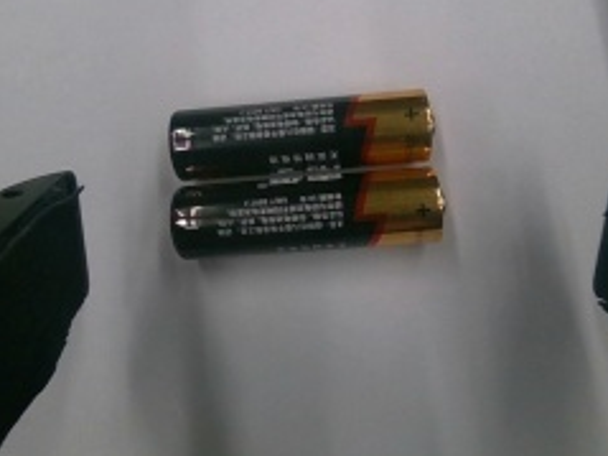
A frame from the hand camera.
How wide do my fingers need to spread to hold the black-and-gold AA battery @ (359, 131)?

13 millimeters.

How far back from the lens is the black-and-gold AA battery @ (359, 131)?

101 millimeters.

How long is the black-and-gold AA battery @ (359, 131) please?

49 millimeters.

